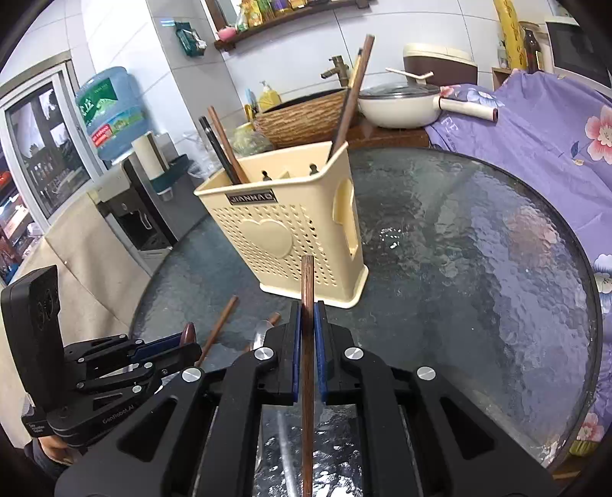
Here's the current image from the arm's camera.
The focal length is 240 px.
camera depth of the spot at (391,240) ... 30.5 cm
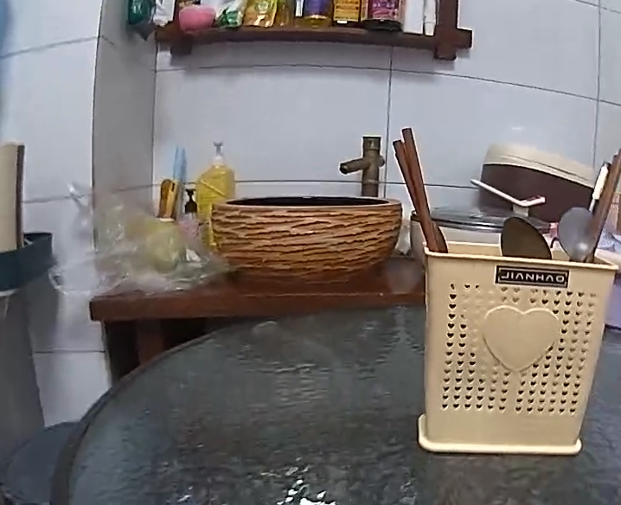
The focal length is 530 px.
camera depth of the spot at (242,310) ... 90.8 cm
